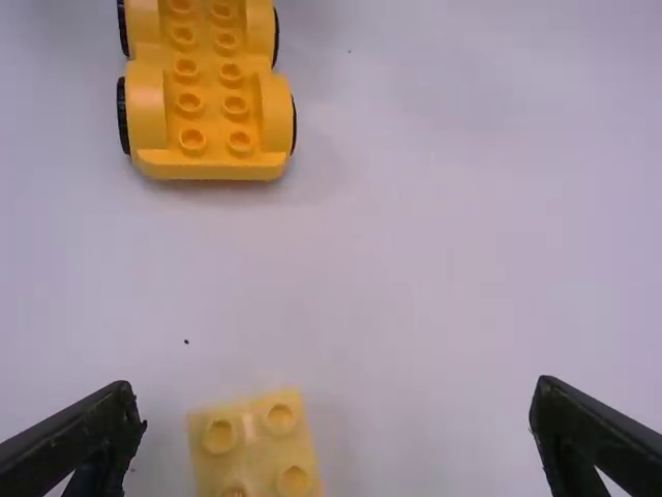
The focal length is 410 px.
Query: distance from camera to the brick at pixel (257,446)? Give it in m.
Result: That's 0.110 m.
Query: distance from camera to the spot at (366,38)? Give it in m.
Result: That's 0.223 m.
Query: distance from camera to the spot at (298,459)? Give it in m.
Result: That's 0.112 m.
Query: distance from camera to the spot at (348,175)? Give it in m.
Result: That's 0.182 m.
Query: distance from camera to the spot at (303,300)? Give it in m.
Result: That's 0.153 m.
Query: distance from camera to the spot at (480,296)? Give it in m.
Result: That's 0.178 m.
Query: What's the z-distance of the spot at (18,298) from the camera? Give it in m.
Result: Estimated at 0.124 m.
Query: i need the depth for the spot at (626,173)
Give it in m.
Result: 0.250 m.
